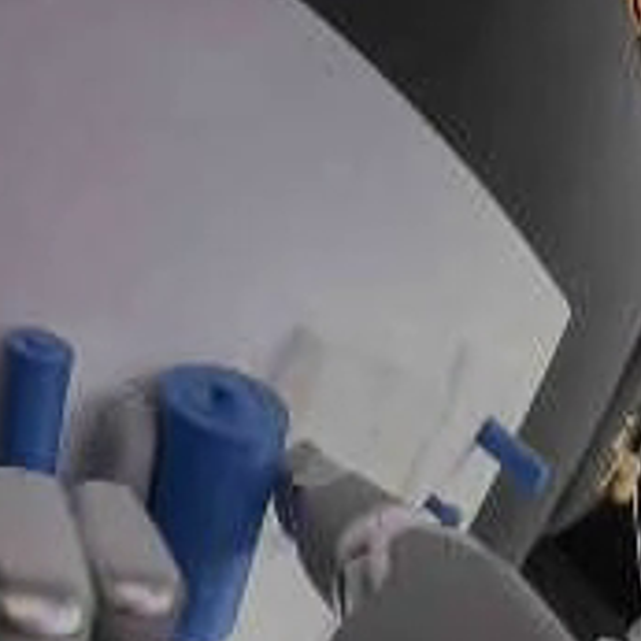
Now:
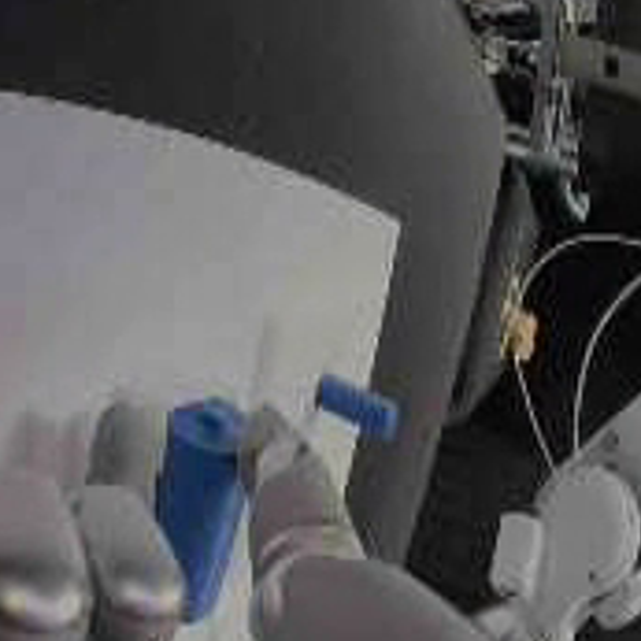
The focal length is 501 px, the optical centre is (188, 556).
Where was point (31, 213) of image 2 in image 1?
[344, 148]
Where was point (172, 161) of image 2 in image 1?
[439, 164]
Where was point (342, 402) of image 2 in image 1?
[498, 447]
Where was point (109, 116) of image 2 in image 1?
[410, 103]
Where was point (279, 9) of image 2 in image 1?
[531, 77]
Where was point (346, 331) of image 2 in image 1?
[512, 385]
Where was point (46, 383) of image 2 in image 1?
[311, 296]
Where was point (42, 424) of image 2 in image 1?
[298, 329]
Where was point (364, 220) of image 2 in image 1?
[544, 285]
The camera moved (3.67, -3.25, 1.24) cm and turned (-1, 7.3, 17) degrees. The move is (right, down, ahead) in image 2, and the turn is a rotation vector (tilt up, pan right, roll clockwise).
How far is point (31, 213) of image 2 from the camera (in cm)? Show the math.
Match in image 1: (344, 148)
Lens distortion: too large to triangulate
Depth ≈ 10.4 cm
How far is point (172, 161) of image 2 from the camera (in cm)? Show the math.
Match in image 1: (439, 164)
Lens distortion: too large to triangulate
Depth ≈ 12.9 cm
